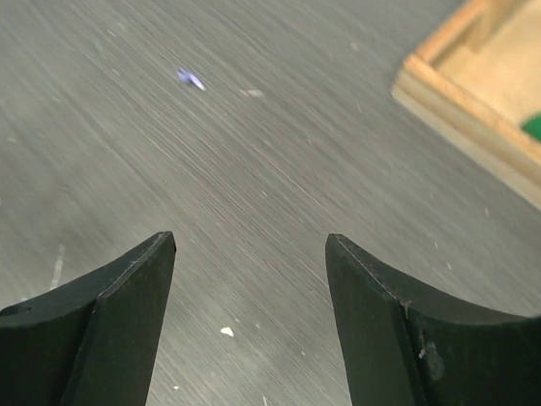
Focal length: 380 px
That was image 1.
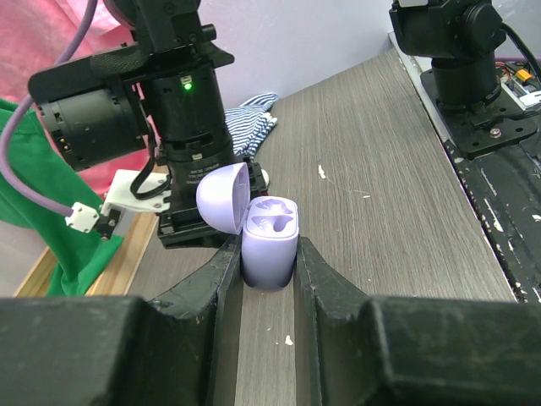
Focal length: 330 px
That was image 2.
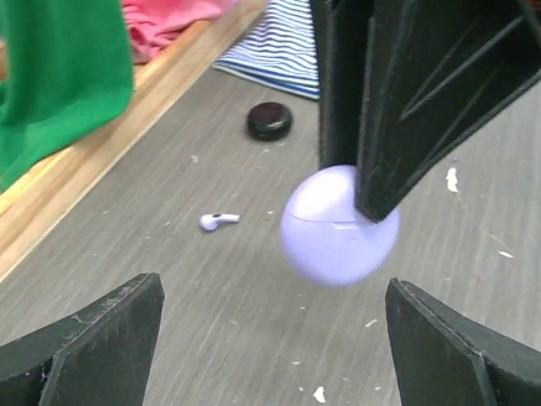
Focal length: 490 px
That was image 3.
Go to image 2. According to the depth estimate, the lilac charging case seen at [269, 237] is 0.113 m from the camera.
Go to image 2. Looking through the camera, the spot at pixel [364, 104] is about 0.525 m away.
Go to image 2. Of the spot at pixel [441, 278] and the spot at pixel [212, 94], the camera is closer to the spot at pixel [212, 94].
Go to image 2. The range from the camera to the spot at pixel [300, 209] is 0.432 m.
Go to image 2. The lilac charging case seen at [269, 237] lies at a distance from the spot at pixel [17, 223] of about 0.575 m.
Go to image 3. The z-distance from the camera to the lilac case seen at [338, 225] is 0.174 m.
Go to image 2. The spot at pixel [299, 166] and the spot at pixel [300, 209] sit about 0.090 m from each other.
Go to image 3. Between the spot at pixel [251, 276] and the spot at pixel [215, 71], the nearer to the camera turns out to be the spot at pixel [251, 276].
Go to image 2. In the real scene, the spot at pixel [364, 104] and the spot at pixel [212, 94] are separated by 0.352 m, point to point.
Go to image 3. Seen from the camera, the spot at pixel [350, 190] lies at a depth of 0.174 m.
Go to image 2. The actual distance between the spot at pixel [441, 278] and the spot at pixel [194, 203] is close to 0.220 m.
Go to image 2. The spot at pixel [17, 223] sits 0.522 m from the camera.
